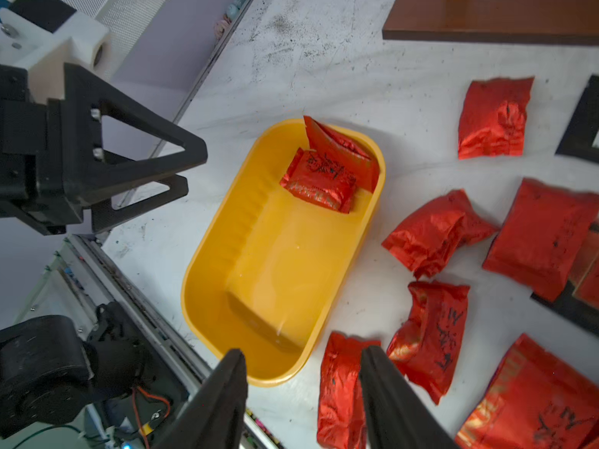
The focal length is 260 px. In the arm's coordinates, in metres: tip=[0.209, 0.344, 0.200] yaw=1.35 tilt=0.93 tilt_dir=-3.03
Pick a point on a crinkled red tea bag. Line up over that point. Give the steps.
Crinkled red tea bag: pixel (496, 99)
Going straight down, the gripper lands at: (377, 342)
Offset right in the picture ≈ 0.141 m
Offset up in the picture ≈ 0.209 m
Picture right, in the arm's axes = (cos(yaw), sin(yaw)) = (cos(1.35), sin(1.35)) = (0.219, 0.976)
Picture up, in the arm's axes = (-sin(yaw), cos(yaw)) = (-0.976, 0.219)
Move = offset right * picture right + offset up * picture up = 0.141 * (0.219, 0.976) + 0.209 * (-0.976, 0.219) = (-0.173, 0.183) m
Target = tip + move = (0.209, 0.344) + (-0.173, 0.183) = (0.036, 0.527) m
Distance to move = sqrt((-0.173)^2 + 0.183^2) = 0.252 m
Already lined up (within 0.02 m)? 0.252 >= 0.02, so no
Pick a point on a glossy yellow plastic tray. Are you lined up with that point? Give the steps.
Glossy yellow plastic tray: pixel (279, 247)
Going straight down, the gripper lands at: (377, 342)
Offset right in the picture ≈ -0.109 m
Offset up in the picture ≈ 0.099 m
Picture right, in the arm's axes = (cos(yaw), sin(yaw)) = (cos(1.35), sin(1.35)) = (0.219, 0.976)
Picture up, in the arm's axes = (-sin(yaw), cos(yaw)) = (-0.976, 0.219)
Move = offset right * picture right + offset up * picture up = -0.109 * (0.219, 0.976) + 0.099 * (-0.976, 0.219) = (-0.120, -0.085) m
Target = tip + move = (0.209, 0.344) + (-0.120, -0.085) = (0.089, 0.259) m
Distance to move = sqrt((-0.120)^2 + (-0.085)^2) = 0.147 m
Lined up (within 0.02 m)? 0.147 >= 0.02, so no
